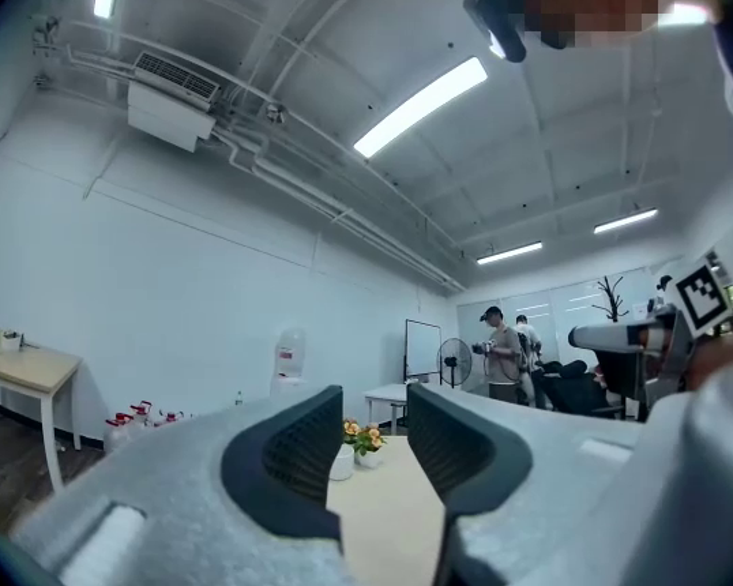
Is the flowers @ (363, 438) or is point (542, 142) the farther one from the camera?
point (542, 142)
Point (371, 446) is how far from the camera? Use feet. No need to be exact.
2
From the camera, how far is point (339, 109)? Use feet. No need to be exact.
6
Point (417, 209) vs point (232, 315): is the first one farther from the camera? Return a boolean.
True
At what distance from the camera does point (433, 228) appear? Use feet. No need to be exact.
13
